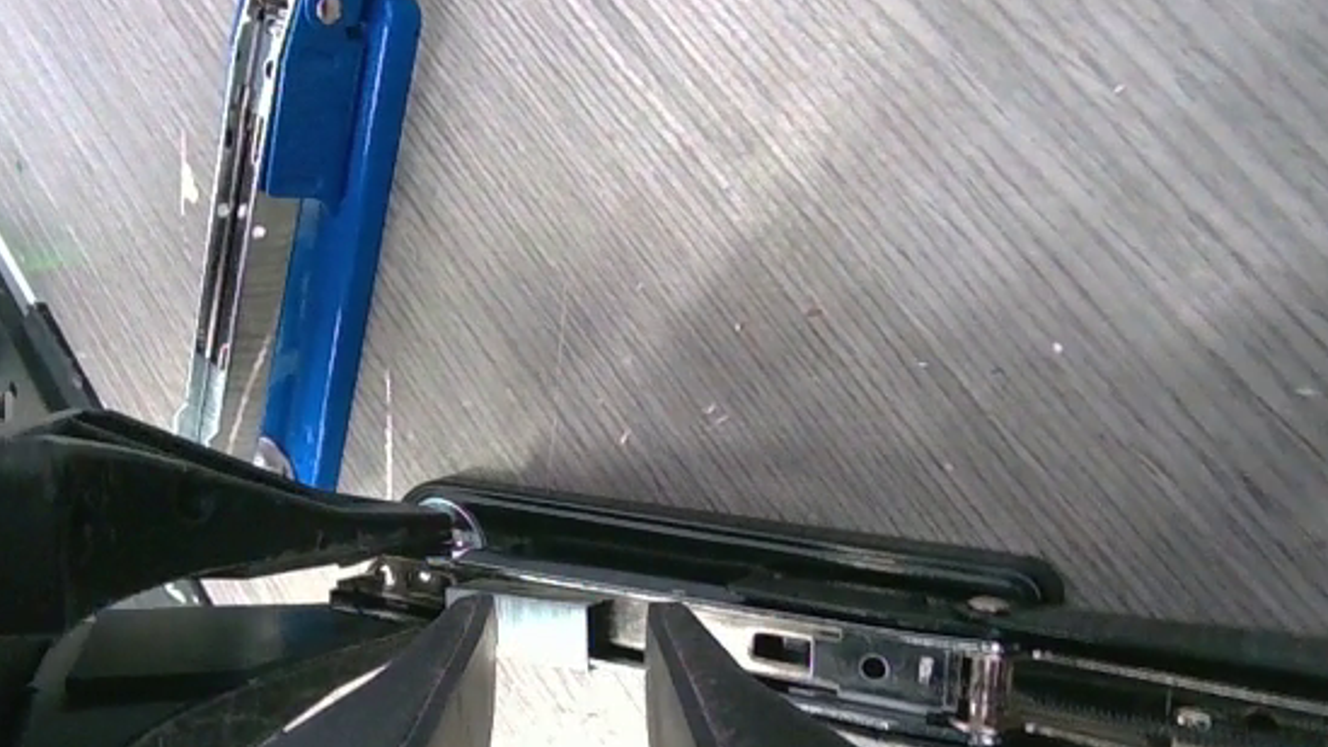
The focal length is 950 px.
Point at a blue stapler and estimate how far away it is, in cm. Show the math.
Location: (322, 51)
Edge pixels: (212, 181), (385, 205)
Size in the image = sqrt((385 - 212)^2 + (205 - 181)^2) = 175 px
Actual size ≈ 3.9 cm
Depth = focal length * actual size / size in the image = 950 * 3.9 / 175 = 21.2 cm
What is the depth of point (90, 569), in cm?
12.0
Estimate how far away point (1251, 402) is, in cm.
13.5
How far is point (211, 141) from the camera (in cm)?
26.8
